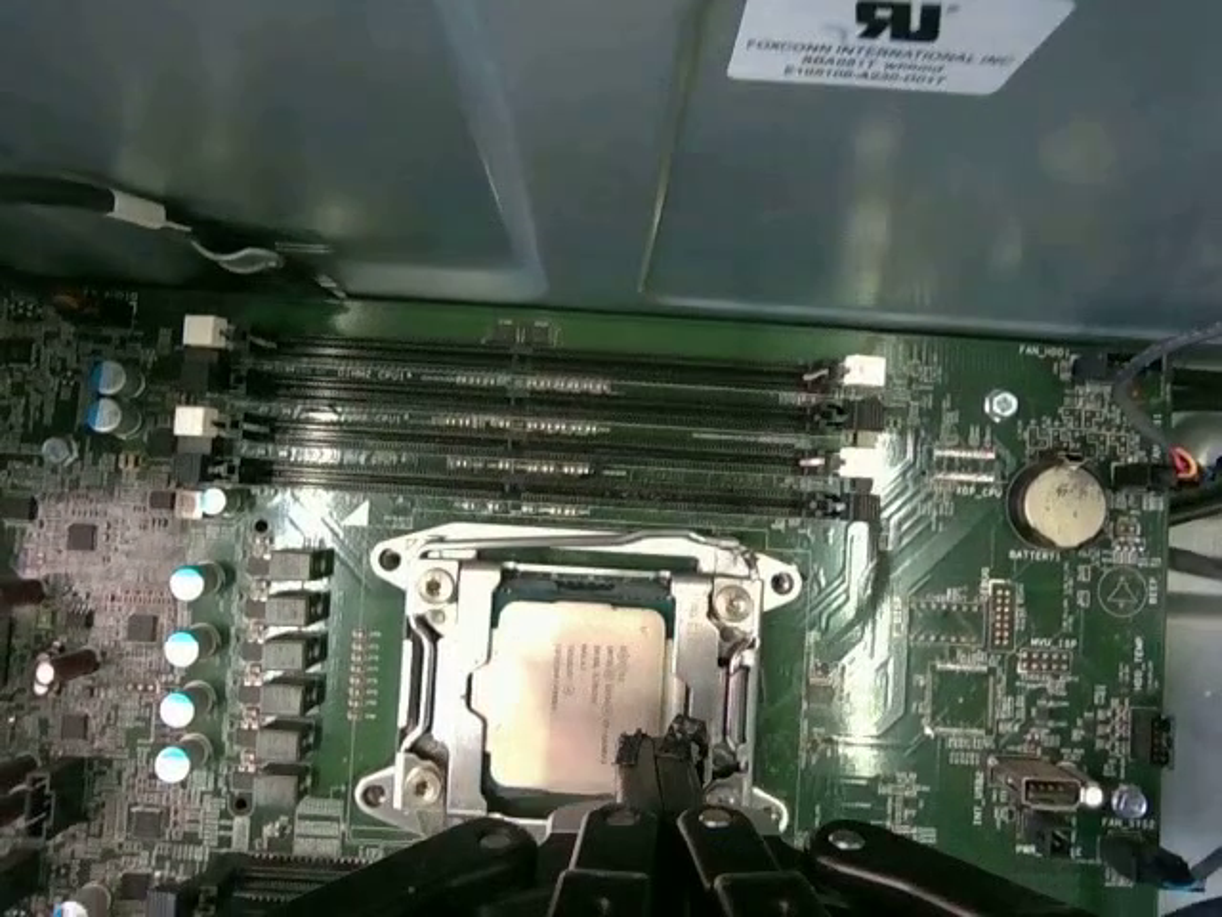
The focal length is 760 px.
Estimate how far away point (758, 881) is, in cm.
8.8
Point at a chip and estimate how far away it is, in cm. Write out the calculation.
Location: (569, 682)
Endpoints: (561, 792), (572, 602)
Apparent span = √((572 − 561)² + (792 − 602)²) = 190 px
True span ≈ 4.4 cm
Distance from the camera = focal length × true span ÷ apparent span = 760 × 4.4 ÷ 190 = 17.6 cm
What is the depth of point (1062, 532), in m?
0.18
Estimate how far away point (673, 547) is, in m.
0.18
